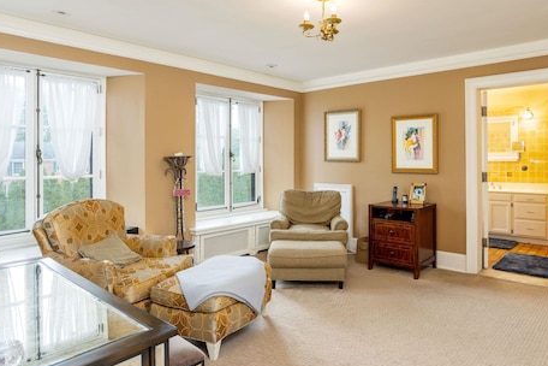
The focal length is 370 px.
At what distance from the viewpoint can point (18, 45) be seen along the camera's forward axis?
3425 mm

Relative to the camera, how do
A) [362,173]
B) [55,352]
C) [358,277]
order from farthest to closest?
[362,173]
[358,277]
[55,352]

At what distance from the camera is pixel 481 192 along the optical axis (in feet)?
14.0

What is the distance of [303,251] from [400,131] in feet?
7.06

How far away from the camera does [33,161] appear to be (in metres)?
4.06

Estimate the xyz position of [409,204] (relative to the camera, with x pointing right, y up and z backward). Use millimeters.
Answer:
(1691, -259, -4509)

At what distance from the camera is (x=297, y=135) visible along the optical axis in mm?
5962

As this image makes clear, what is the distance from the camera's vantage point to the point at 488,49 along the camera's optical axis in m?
3.90

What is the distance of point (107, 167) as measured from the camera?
4516mm

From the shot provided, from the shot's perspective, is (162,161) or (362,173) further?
(362,173)

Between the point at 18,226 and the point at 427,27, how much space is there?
445cm

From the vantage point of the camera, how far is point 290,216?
4904mm

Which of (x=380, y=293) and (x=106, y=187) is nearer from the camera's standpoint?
(x=380, y=293)

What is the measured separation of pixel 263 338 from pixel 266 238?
256 centimetres

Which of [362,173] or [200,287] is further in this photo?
[362,173]

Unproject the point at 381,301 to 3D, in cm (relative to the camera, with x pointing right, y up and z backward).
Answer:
(105, -114, -359)

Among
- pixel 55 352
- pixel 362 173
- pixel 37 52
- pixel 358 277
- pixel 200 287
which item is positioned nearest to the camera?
pixel 55 352

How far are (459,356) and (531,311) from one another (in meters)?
1.22

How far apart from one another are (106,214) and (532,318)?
3.92 metres

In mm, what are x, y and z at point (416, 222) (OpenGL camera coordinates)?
(1632, -443, -4137)

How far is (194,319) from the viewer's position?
2.81 meters

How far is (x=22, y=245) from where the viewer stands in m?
4.04

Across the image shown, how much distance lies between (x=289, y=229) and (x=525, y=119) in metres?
4.68
